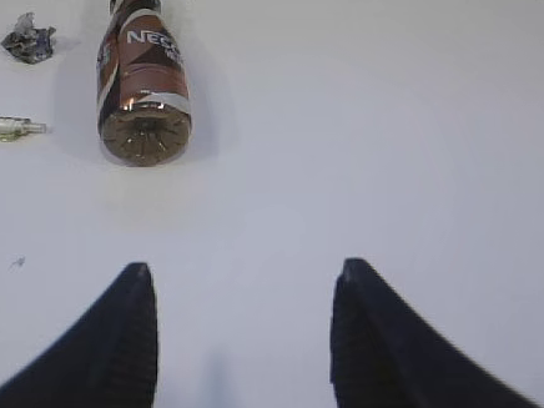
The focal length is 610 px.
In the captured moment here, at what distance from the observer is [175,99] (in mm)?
365

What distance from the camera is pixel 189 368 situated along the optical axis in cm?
33.3

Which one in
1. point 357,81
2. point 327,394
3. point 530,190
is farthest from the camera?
point 357,81

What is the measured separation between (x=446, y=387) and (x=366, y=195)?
12.93 inches

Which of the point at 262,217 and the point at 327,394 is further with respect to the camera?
the point at 262,217

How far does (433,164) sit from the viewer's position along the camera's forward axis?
1.387 feet

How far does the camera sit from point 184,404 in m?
0.32

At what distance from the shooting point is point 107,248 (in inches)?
14.39

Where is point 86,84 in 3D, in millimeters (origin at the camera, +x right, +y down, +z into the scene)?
(-135, -87, 435)

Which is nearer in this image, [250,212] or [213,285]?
[213,285]

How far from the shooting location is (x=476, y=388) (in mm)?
78

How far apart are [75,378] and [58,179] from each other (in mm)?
332

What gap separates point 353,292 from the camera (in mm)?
103

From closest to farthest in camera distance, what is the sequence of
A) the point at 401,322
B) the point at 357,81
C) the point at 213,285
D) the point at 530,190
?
the point at 401,322, the point at 213,285, the point at 530,190, the point at 357,81

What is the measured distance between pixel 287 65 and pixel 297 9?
0.07 meters

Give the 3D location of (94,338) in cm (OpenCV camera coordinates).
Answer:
(-2.5, 1.9, 8.8)

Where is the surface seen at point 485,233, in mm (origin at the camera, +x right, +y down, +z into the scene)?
(134, 18, 395)

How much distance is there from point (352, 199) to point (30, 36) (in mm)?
263

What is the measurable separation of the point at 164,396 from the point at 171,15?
30.0cm

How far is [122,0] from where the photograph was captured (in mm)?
428

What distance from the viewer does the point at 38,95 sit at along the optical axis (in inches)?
16.77

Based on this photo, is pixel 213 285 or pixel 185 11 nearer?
pixel 213 285

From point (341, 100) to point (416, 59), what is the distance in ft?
0.26
